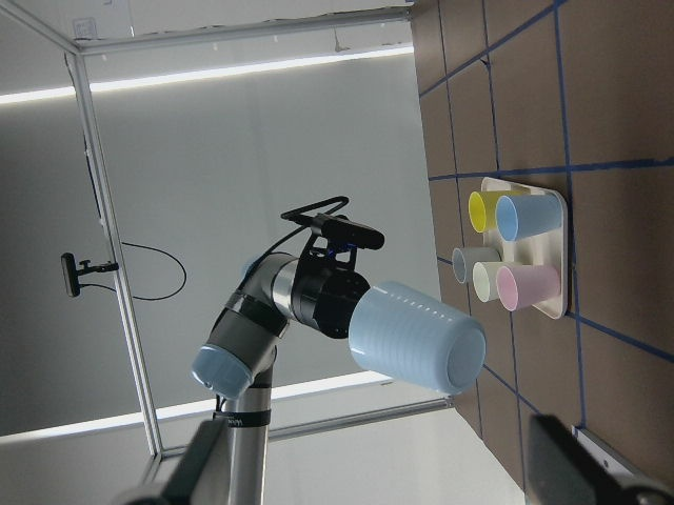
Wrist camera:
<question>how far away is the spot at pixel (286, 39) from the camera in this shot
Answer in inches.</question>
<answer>The depth is 57.2 inches.</answer>
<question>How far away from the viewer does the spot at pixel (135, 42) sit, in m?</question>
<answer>That's 1.347 meters.</answer>
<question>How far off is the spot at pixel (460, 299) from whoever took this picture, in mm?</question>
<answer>Maybe 1332 millimeters.</answer>
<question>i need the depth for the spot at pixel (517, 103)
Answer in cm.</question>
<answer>I'd estimate 86.9 centimeters.</answer>
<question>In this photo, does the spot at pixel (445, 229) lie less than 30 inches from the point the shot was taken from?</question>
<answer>nope</answer>
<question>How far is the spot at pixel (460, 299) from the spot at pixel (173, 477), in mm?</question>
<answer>1275 millimeters</answer>
